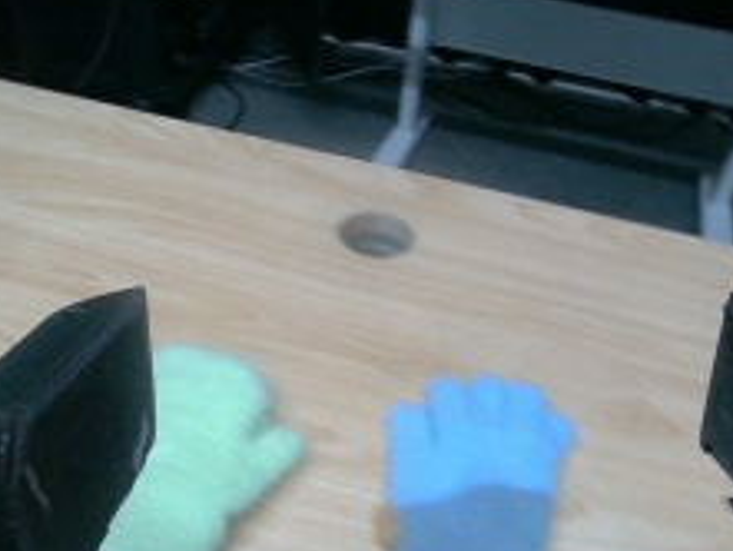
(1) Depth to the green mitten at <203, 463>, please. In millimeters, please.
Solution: 298 millimetres
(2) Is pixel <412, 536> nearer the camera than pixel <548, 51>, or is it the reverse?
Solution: pixel <412, 536>
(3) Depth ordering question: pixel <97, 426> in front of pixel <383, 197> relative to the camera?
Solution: yes
